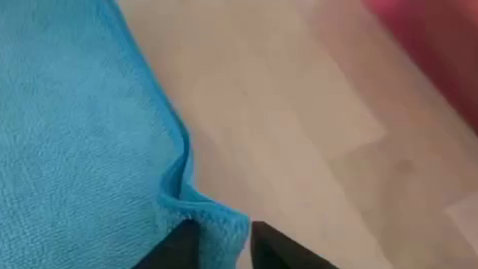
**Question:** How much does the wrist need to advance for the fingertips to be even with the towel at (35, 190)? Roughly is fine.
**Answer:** 3 centimeters.

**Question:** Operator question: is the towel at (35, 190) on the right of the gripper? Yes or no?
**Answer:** No.

